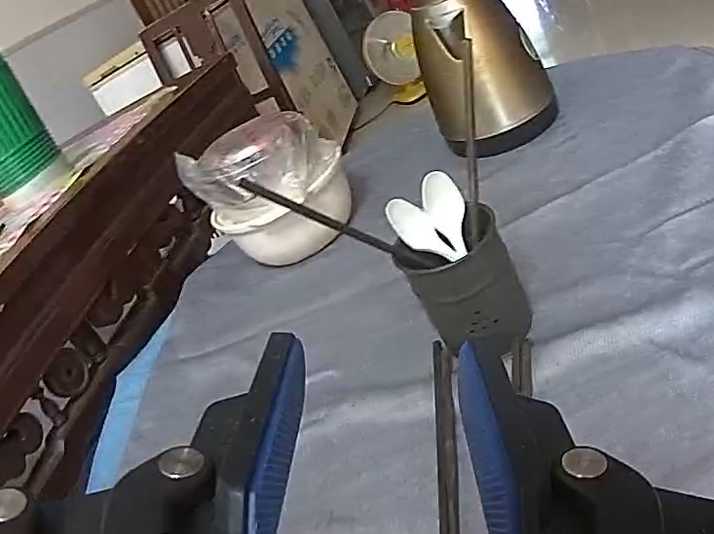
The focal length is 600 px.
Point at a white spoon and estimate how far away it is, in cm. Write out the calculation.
Pixel: (443, 201)
Edge pixels: (426, 173), (464, 236)
Span in pixels = sqrt((464 - 426)^2 + (236 - 173)^2) = 74 px
Physical span: about 5.5 cm
Depth = focal length * physical span / span in pixels = 600 * 5.5 / 74 = 44.6 cm
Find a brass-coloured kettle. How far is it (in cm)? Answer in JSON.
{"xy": [454, 4], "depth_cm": 64.6}
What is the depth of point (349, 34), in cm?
306.4
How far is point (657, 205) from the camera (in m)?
0.49
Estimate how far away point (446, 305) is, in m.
0.41
